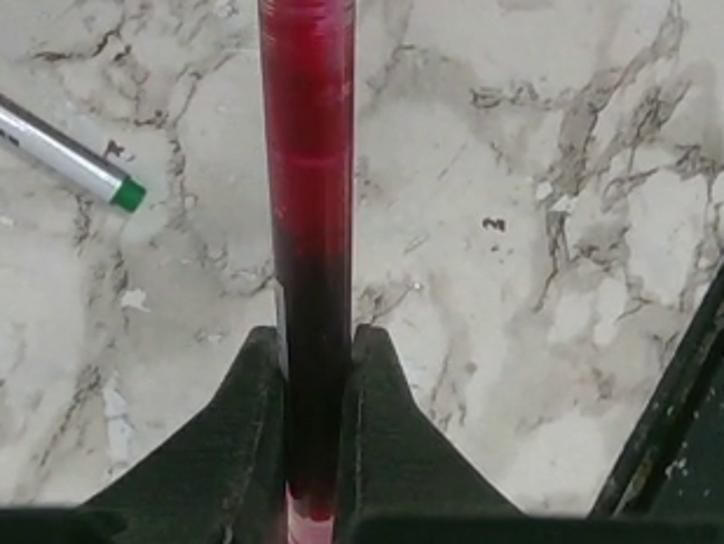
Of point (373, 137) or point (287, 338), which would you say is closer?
point (287, 338)

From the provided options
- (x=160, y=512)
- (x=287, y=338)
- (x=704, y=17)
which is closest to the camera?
(x=160, y=512)

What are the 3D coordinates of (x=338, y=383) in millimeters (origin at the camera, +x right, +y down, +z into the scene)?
(-3, 14, 121)

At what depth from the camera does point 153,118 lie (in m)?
0.290

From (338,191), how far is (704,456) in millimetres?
305

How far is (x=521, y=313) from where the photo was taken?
33.6 centimetres

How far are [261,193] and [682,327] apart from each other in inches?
7.09

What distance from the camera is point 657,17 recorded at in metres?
0.380

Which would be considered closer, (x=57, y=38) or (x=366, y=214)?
(x=57, y=38)

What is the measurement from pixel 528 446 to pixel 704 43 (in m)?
0.192

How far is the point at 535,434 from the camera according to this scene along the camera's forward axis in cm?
33.2

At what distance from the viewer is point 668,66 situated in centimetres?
37.9

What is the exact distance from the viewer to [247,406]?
10.9cm

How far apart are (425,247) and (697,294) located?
124 mm

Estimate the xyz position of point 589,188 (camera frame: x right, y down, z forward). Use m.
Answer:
(0.088, -0.032, 0.355)

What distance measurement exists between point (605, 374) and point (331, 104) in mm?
277

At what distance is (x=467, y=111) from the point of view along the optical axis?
1.106 ft

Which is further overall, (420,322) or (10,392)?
(420,322)

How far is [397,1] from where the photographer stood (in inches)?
13.02

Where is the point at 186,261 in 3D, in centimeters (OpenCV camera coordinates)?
(-5.5, -0.3, 28.9)

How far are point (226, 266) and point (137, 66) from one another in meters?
0.069

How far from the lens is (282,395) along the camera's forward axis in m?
0.117

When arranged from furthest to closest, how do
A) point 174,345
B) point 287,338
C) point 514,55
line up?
point 514,55, point 174,345, point 287,338
